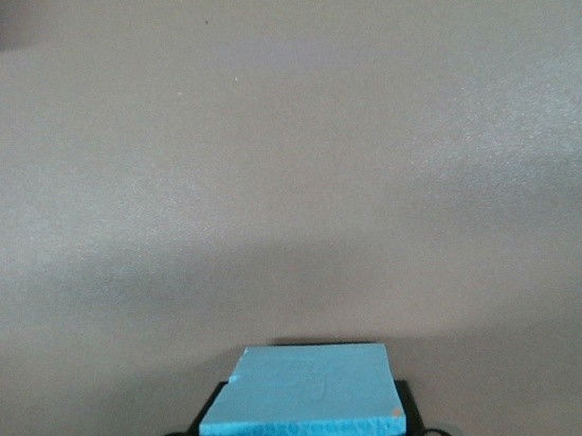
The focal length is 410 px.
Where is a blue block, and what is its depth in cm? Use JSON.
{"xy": [307, 422], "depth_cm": 11.1}
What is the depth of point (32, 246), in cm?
18.1
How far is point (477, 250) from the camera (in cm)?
17.4
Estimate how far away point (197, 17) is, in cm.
17.0
